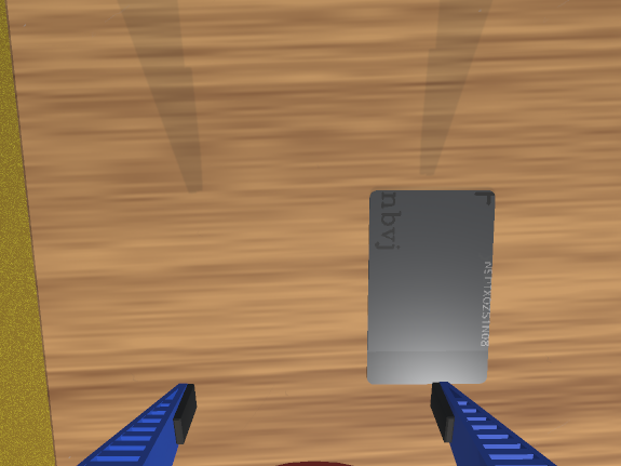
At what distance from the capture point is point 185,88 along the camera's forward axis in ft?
0.607

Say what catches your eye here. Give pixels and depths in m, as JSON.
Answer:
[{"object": "card", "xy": [429, 285], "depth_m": 0.193}]

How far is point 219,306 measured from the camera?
0.630ft

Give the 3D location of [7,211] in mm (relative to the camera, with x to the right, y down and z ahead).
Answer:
(-605, -42, 878)

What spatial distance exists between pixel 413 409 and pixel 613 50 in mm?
175

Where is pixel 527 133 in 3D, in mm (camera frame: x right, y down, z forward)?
(92, -42, 191)

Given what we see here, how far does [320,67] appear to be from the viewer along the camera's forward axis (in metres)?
0.186

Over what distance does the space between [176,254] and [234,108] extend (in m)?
0.066

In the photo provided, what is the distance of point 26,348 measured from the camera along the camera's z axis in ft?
2.948

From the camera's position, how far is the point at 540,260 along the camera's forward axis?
19.5 cm

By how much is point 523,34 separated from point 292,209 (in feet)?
0.393

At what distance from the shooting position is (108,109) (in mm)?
185

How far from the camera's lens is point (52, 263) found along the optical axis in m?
0.188

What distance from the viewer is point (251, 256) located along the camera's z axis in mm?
191

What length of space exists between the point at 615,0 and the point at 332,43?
0.118 m
